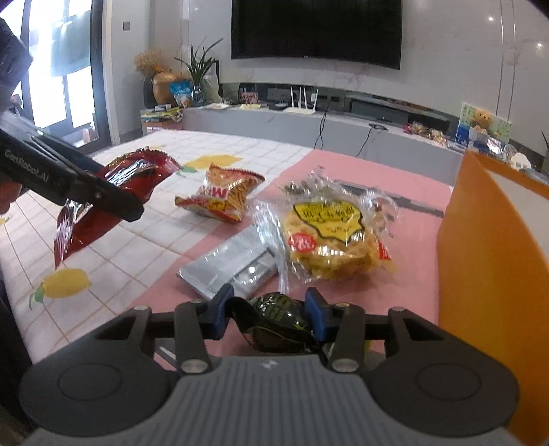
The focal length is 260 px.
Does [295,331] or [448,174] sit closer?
[295,331]

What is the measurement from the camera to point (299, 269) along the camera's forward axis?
183 millimetres

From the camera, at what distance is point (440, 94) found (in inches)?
45.82

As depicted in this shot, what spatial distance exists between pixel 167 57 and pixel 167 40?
0.184m

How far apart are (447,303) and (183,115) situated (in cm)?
221.0

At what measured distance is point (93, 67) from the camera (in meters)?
1.767

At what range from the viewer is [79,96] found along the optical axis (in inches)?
75.94

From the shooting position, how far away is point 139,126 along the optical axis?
2457 millimetres

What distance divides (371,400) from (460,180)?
25.1 centimetres

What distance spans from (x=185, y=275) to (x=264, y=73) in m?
1.902

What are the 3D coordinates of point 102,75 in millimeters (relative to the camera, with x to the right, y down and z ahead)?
(-1778, -1624, 1885)

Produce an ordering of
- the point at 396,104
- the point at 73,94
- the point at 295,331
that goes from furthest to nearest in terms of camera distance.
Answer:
the point at 73,94
the point at 396,104
the point at 295,331

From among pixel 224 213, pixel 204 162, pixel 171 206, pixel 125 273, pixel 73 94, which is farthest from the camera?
pixel 73 94

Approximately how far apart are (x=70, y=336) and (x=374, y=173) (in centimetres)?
48.6

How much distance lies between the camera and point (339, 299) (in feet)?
0.676

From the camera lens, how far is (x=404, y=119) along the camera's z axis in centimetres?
139.8

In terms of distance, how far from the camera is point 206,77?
1880 mm

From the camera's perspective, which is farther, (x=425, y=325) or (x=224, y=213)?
(x=224, y=213)

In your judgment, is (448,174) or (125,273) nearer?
(125,273)

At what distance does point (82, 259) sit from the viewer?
0.231 m

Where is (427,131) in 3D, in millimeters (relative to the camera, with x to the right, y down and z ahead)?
(962, -615, 1302)

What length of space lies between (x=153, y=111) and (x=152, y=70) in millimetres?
533

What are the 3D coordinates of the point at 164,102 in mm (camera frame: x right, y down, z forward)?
(-986, -1185, 2016)
